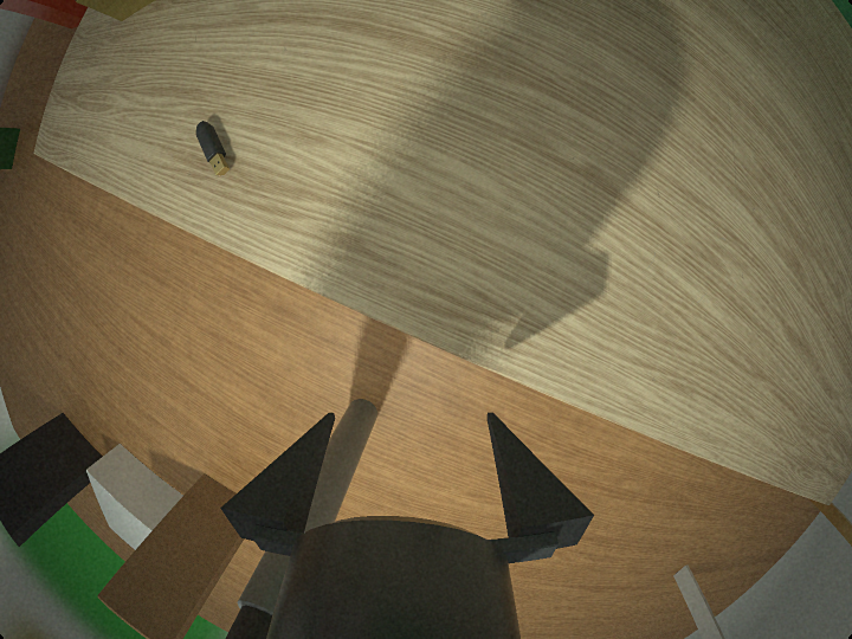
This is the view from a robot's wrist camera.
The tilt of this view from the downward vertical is 16°.
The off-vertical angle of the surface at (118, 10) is 0°.
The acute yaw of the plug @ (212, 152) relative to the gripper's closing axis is 60°.
